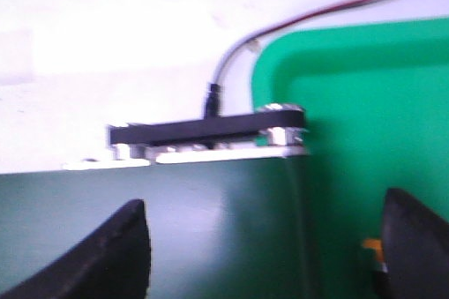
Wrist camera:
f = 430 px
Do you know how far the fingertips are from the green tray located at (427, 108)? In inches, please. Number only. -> 8
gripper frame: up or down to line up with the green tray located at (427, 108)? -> down
